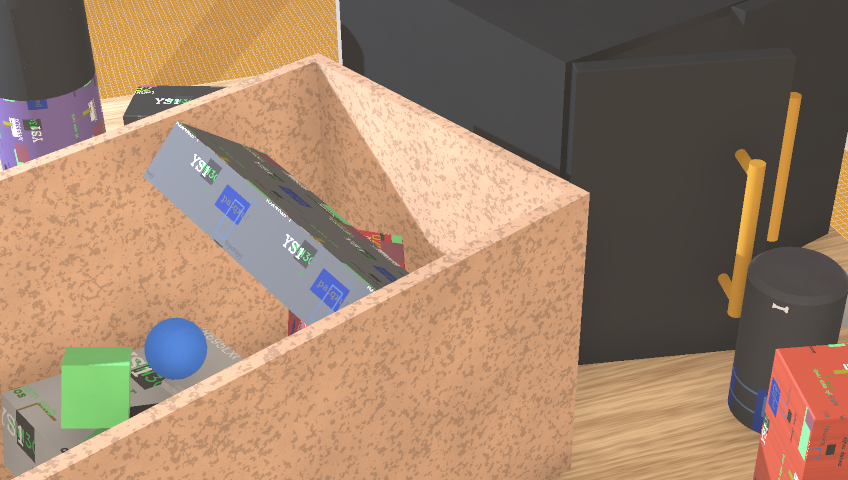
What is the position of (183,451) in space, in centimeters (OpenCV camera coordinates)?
(-11.5, 10.1, 61.6)

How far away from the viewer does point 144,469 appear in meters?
0.603

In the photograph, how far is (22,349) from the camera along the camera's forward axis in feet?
2.758

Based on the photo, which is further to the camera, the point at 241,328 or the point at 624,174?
the point at 241,328

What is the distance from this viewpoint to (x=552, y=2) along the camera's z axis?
0.923 metres

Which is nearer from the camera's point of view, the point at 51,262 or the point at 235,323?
the point at 51,262

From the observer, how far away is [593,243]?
90.7cm

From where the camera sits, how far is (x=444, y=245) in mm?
875

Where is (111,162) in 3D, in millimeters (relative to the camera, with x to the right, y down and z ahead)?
(-200, -50, 827)

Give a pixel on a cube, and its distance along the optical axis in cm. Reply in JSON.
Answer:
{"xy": [95, 387], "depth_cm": 75.8}

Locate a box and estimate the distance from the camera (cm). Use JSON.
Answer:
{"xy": [270, 223], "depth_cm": 75.2}

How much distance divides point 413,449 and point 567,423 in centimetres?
14.7

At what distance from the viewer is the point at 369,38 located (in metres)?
1.036

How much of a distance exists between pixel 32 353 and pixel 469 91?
35.7cm

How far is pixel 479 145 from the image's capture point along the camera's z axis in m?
0.806

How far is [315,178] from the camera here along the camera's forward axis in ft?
3.139

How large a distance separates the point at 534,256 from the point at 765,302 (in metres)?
0.192

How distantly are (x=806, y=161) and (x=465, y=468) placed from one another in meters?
0.428

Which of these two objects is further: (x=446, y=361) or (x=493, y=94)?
(x=493, y=94)
